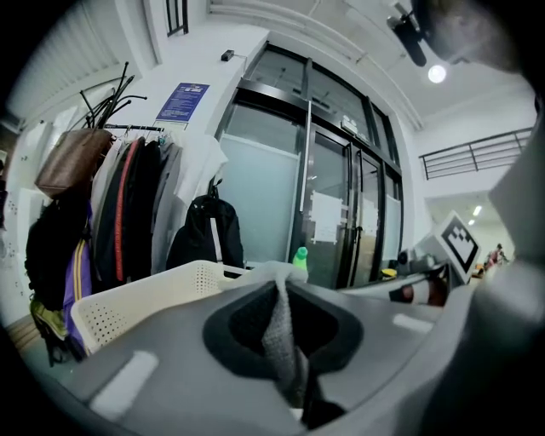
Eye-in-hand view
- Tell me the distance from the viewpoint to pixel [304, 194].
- 127.4 centimeters.
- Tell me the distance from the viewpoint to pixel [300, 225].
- 126.0 centimeters.
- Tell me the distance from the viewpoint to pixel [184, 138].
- 59.2 centimeters.
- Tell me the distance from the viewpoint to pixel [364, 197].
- 172.3 centimeters.
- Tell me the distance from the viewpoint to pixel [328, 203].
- 147.1 centimeters.
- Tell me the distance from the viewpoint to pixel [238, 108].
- 122.8 centimeters.
